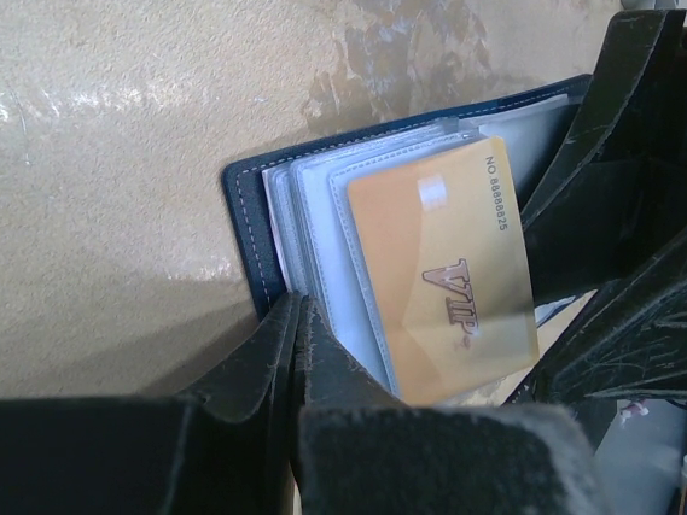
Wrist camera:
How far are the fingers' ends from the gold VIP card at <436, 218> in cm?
5.1 centimeters
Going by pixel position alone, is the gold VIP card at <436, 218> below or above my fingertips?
above
